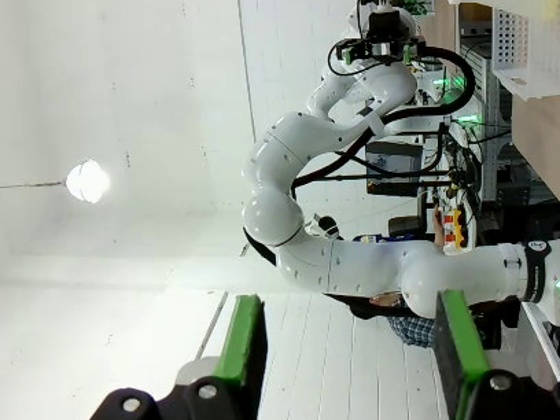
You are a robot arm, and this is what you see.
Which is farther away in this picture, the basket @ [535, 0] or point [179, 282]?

point [179, 282]

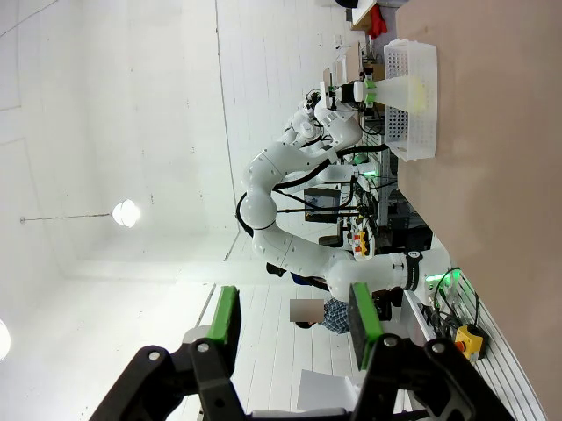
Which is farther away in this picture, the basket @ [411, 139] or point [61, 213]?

point [61, 213]

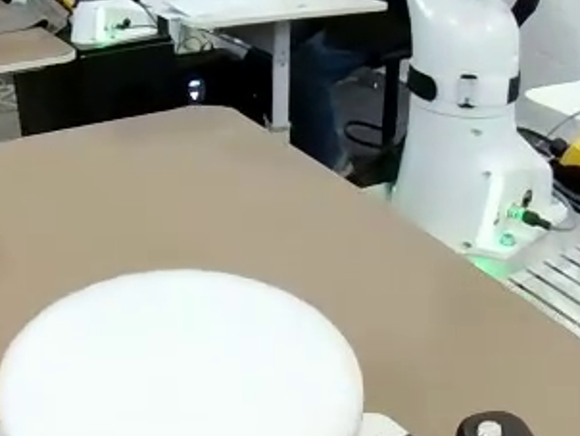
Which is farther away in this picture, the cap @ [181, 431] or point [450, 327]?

point [450, 327]

